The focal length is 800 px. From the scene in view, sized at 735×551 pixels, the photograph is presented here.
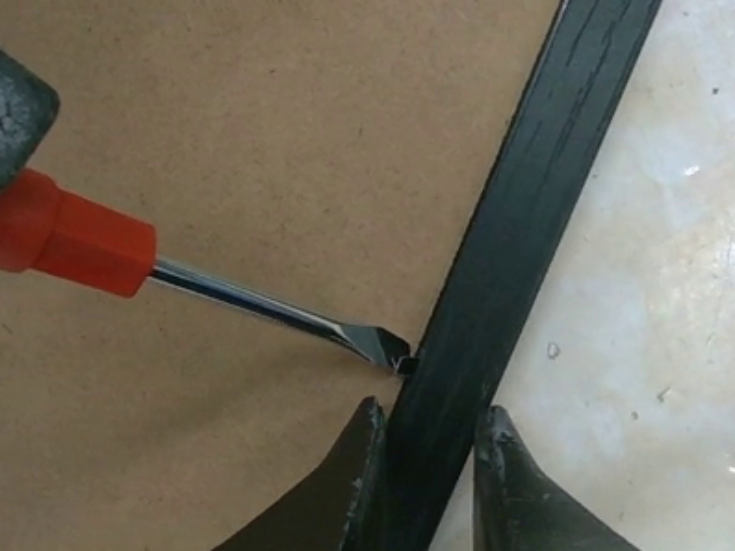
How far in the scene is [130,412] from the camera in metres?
0.171

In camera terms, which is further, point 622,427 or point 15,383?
point 15,383

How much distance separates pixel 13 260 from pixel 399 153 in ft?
0.259

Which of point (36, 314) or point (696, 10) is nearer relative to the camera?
point (696, 10)

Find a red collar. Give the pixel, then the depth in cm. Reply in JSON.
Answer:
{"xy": [78, 242], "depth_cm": 9.8}

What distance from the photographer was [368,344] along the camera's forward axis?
0.501ft

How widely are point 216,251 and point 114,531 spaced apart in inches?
2.57

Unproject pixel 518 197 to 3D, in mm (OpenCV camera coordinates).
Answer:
(29, -15, 151)

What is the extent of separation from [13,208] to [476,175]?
0.085 meters

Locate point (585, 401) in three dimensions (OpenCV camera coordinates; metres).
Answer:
(0.043, 0.025, 0.154)

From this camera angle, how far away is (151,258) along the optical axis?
10.5 centimetres

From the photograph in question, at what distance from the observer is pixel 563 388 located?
155mm

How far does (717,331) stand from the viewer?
0.148m

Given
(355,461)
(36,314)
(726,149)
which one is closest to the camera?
(355,461)

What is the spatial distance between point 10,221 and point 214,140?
73 mm

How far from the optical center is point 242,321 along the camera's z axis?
0.537 feet

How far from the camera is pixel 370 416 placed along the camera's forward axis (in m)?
0.133

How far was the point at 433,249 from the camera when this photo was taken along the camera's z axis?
0.154 m
